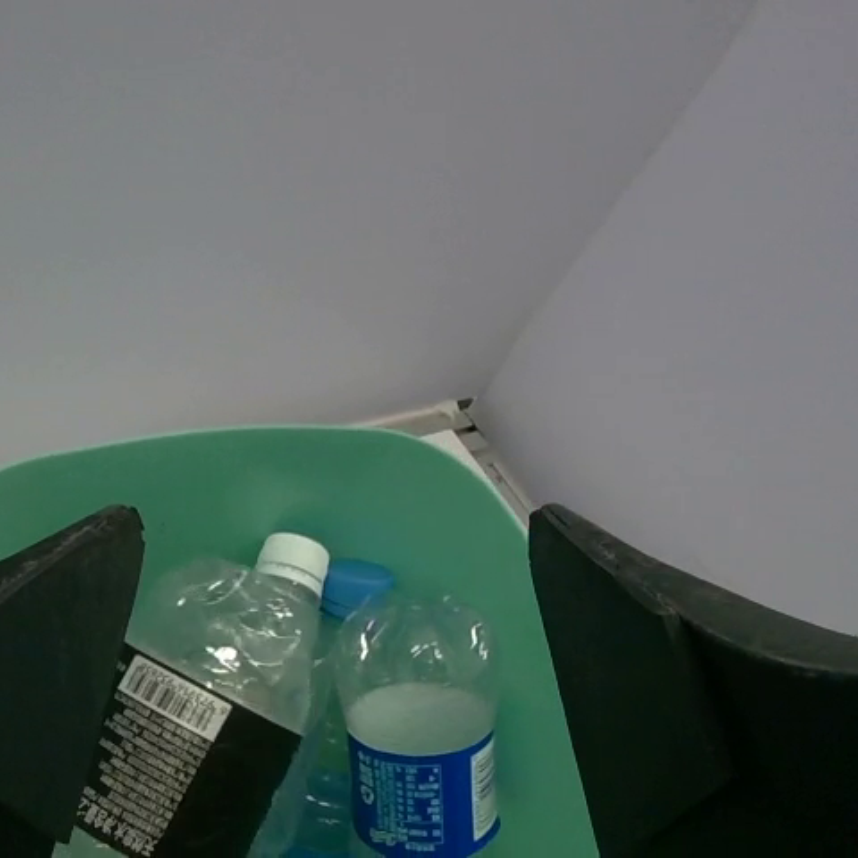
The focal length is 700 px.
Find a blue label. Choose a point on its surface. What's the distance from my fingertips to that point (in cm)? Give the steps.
Where the fingertips would meet: pixel (335, 515), depth ≈ 14.9 cm
Blue label: pixel (408, 799), depth ≈ 23.8 cm
Forward = object depth - fingertip depth = 23.8 - 14.9 = 8.9 cm
Right of the fingertips ≈ 2.2 cm
Down from the fingertips ≈ 10.7 cm
Distance = sqrt(forward^2 + right^2 + down^2) = sqrt(8.9^2 + 2.2^2 + 10.7^2) = 14.1 cm
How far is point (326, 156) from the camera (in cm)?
39.2
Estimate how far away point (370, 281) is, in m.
0.50
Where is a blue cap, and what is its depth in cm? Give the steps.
Position in the image: (358, 581)
Edges: (352, 613), (365, 561)
Apparent span = sqrt((365 - 352)^2 + (613 - 561)^2) = 54 px
True span ≈ 2.3 cm
Distance = focal length * true span / apparent span = 700 * 2.3 / 54 = 29.8 cm
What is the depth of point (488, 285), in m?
0.58
